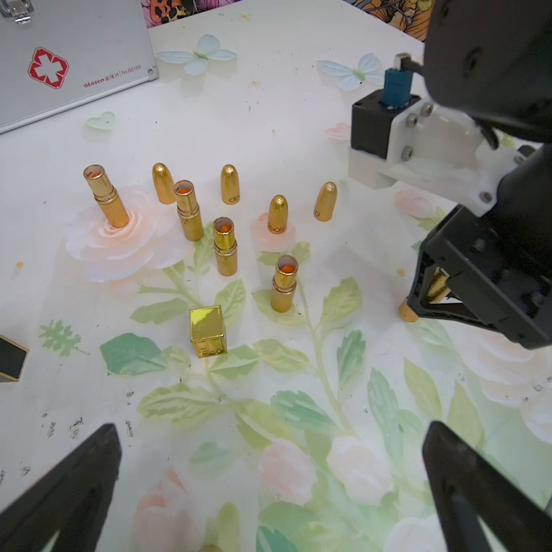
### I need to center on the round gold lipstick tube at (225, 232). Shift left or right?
left

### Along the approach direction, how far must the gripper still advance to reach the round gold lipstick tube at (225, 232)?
6.4 inches

